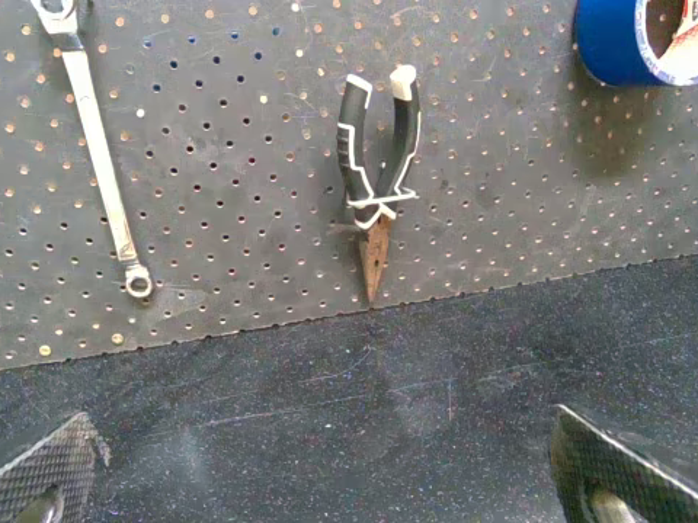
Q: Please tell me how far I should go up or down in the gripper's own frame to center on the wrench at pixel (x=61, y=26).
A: 7.6 cm up.
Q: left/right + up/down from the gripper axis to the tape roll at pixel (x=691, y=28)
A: 23.7 cm right, 7.5 cm up.
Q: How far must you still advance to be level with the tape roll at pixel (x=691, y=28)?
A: Around 29.5 cm.
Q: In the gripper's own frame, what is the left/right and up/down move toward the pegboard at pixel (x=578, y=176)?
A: 18.9 cm right, 2.8 cm down.
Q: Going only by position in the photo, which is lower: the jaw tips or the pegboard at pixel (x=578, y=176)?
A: The jaw tips.
